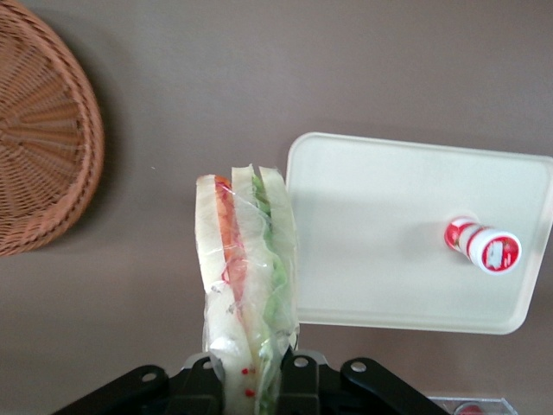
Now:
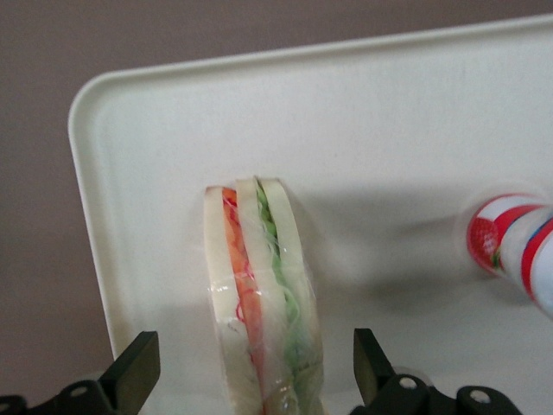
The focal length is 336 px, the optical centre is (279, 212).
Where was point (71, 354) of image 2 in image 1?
hidden
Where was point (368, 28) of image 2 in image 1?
[427, 137]
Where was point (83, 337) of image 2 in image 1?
hidden
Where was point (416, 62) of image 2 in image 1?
[442, 156]
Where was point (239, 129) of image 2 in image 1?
[363, 167]
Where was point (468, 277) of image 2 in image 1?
[441, 249]
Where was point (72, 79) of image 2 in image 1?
[292, 128]
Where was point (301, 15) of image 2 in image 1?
[402, 126]
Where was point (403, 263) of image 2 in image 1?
[417, 239]
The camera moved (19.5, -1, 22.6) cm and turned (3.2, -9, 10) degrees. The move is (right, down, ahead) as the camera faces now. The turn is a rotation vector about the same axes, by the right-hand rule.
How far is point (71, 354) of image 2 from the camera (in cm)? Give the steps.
In image 1: hidden, so can't triangulate
Depth by eye ~ 23.8 cm
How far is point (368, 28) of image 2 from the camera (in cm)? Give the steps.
In image 1: (427, 137)
Lens distortion: small
Corrected for the turn = (427, 137) rotated by (-3.2, 9, -10) degrees = (477, 120)
Disparity in x = 477 - 368 = 109 px
Pixels from centre = 477 - 279 = 198 px
Depth = (focal length * move right - pixels from centre * move ahead) / disparity = (336 * 19.5 - 198 * 22.6) / 109 = (6552 - 4474.8) / 109 = 2077.2 / 109 = 19.1 cm
